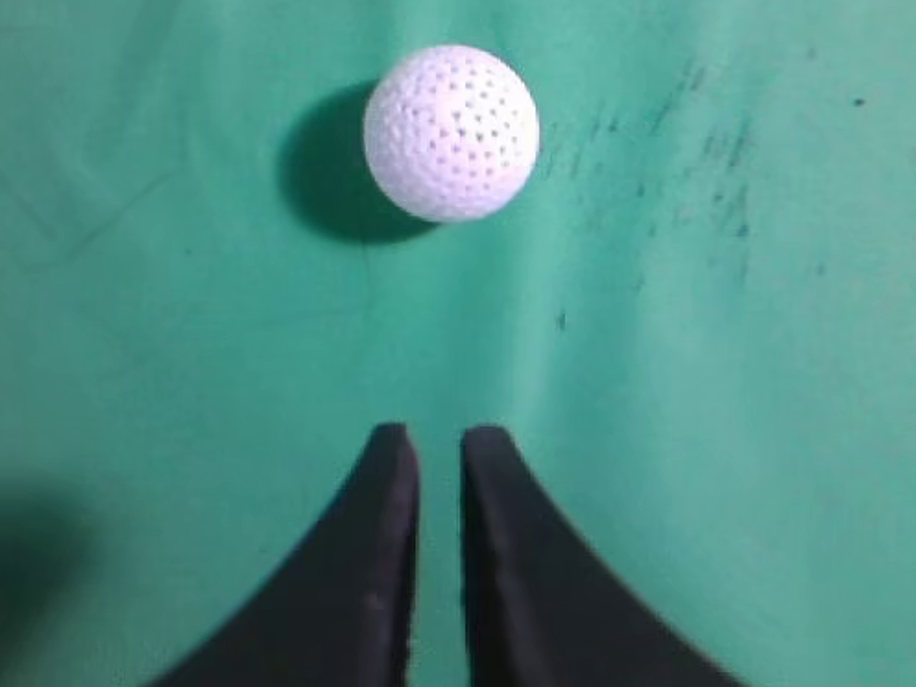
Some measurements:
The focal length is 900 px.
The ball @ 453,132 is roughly 40 millimeters across.
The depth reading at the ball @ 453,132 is 192 millimeters.
